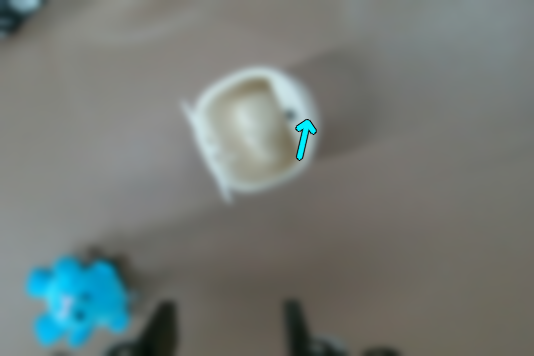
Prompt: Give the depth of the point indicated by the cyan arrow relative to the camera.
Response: around 14 in

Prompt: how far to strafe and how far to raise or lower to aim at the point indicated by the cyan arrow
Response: right by 3 in; up by 4 in

